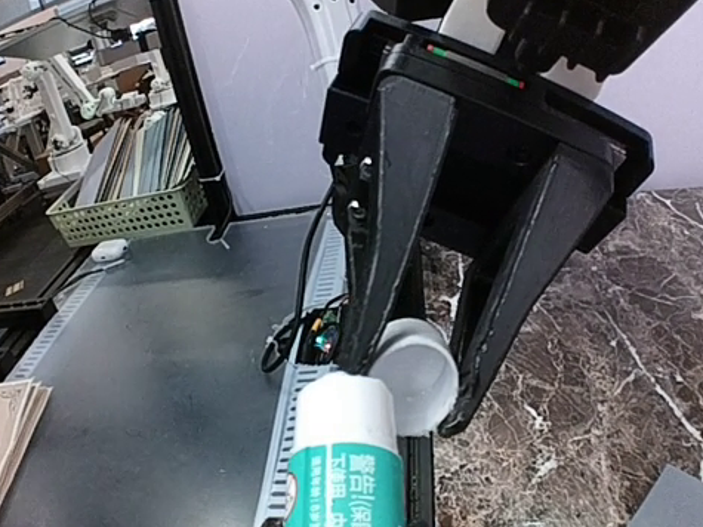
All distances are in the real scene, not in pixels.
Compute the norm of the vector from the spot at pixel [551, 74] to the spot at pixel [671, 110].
Roughly 666 mm.
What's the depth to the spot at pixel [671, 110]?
Roughly 631 mm.
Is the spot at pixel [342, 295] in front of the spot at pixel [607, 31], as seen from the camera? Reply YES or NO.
NO.
